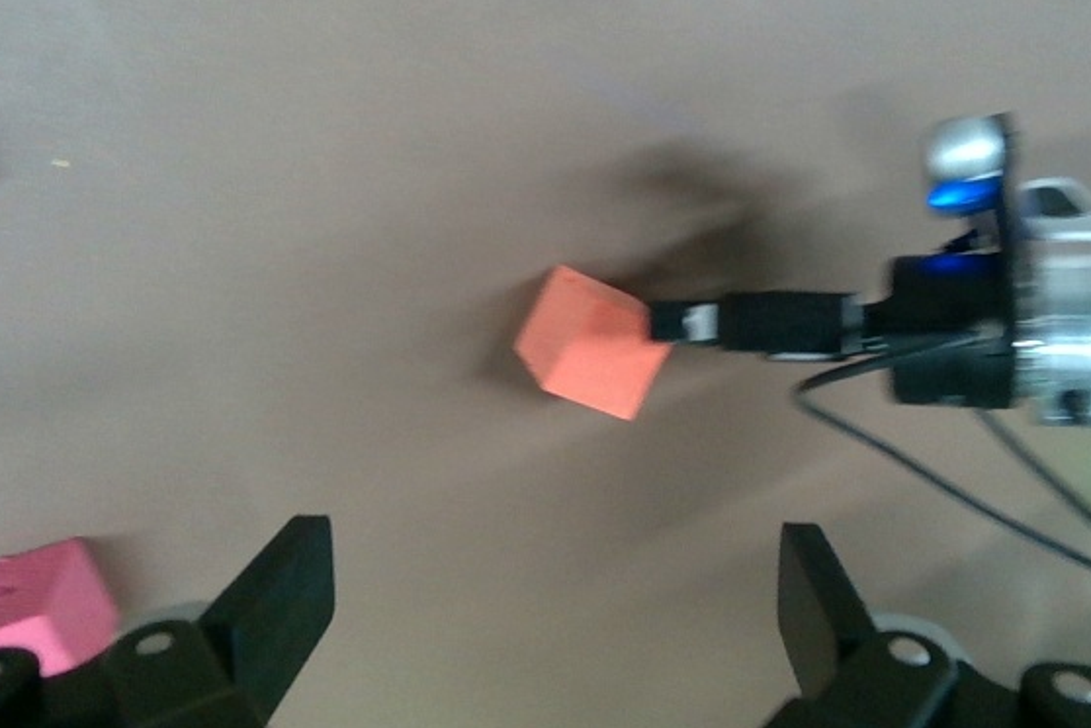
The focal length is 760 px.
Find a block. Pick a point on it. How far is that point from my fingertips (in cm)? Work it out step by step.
Where the fingertips would meet: pixel (556, 565), depth: about 16.4 cm
Block: pixel (583, 343), depth: about 41.7 cm
Forward = object depth - fingertip depth = 41.7 - 16.4 = 25.3 cm
Right of the fingertips: about -0.1 cm
Down from the fingertips: about -2.7 cm
Straight-line distance = sqrt(forward^2 + right^2 + down^2) = sqrt(25.3^2 + (-0.1)^2 + (-2.7)^2) = 25.4 cm
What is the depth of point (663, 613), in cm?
58.3
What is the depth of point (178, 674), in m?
0.10
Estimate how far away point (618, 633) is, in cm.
57.3
